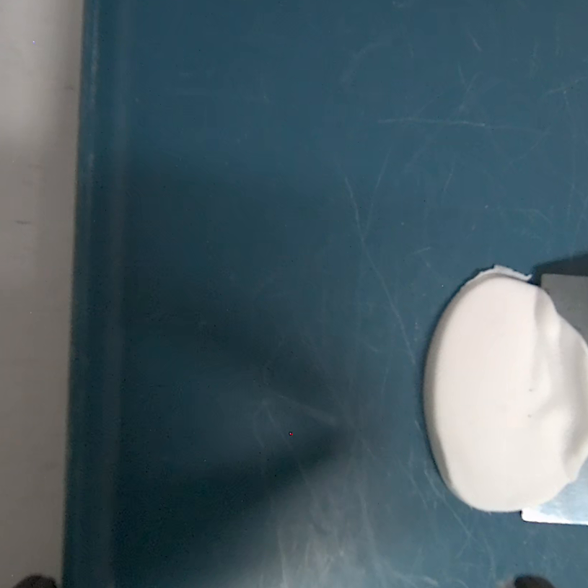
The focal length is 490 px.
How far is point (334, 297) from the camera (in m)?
0.12
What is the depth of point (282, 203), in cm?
11.6
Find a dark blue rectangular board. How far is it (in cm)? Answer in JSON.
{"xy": [373, 115], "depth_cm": 12.5}
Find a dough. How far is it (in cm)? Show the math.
Location: (512, 385)
Endpoints: (483, 271), (536, 506)
Size in the image = √((536 - 483)² + (506 - 271)²) = 241 px
True size ≈ 7.0 cm
Depth = focal length · true size / size in the image = 490 · 7.0 / 241 = 14.2 cm
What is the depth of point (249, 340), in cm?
11.4
